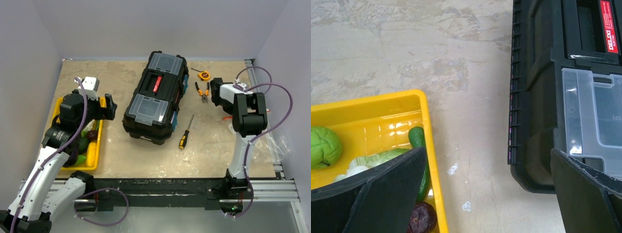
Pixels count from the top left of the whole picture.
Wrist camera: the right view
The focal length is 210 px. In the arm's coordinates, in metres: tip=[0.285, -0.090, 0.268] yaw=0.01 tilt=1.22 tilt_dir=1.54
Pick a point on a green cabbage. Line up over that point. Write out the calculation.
Green cabbage: at (313, 147)
Going straight down, the gripper lands at: (477, 181)
Error right in the picture ~ -0.248 m
Error up in the picture ~ 0.041 m
Picture right, in the arm's axes = (cos(yaw), sin(yaw)) = (cos(0.01), sin(0.01)) = (1.000, 0.010)
Picture up, in the arm's axes = (-sin(yaw), cos(yaw)) = (-0.010, 1.000)
Move = error right * picture right + error up * picture up = -0.248 * (1.000, 0.010) + 0.041 * (-0.010, 1.000) = (-0.248, 0.039) m
Target = tip + move = (0.285, -0.090) + (-0.248, 0.039) = (0.037, -0.051) m
Length of the move = sqrt((-0.248)**2 + 0.039**2) = 0.251 m
Lined up to begin with (within 0.02 m)? 0.251 >= 0.02, so no
